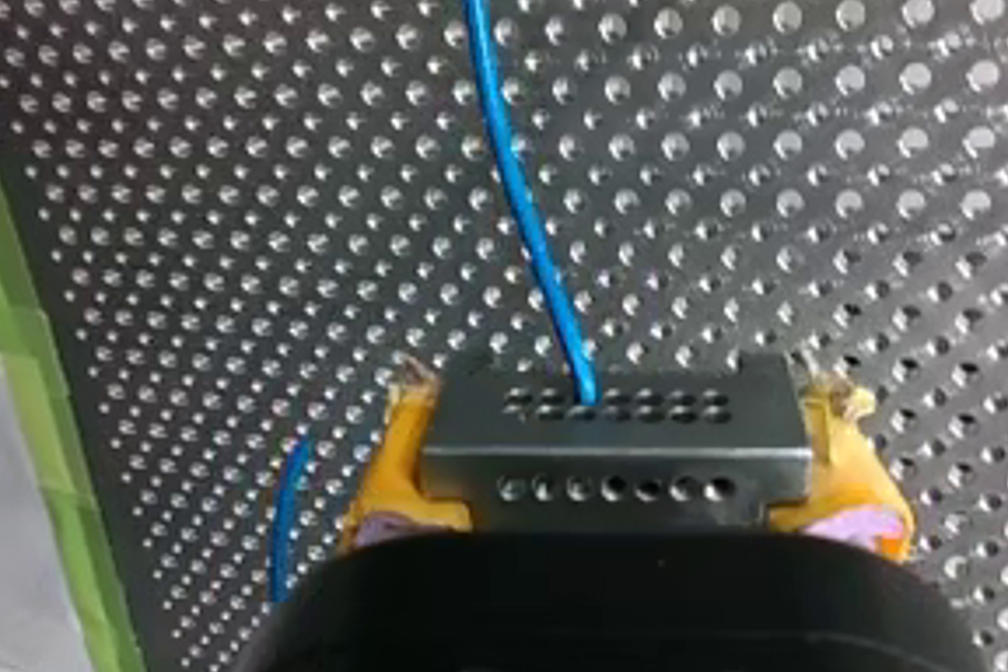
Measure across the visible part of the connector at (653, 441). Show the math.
Actual size: about 4.2 cm
Edges: (421, 445), (806, 440)
Apparent size = sqrt((806 - 421)^2 + (445 - 440)^2) = 385 px
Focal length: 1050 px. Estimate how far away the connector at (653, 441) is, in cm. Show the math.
Depth = focal length * actual size / apparent size = 1050 * 4.2 / 385 = 11.5 cm
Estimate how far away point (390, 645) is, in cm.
7.8
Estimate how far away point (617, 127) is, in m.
0.37
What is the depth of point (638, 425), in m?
0.12
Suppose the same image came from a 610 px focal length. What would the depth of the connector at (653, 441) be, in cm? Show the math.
Depth = focal length * actual size / apparent size = 610 * 4.2 / 385 = 6.7 cm
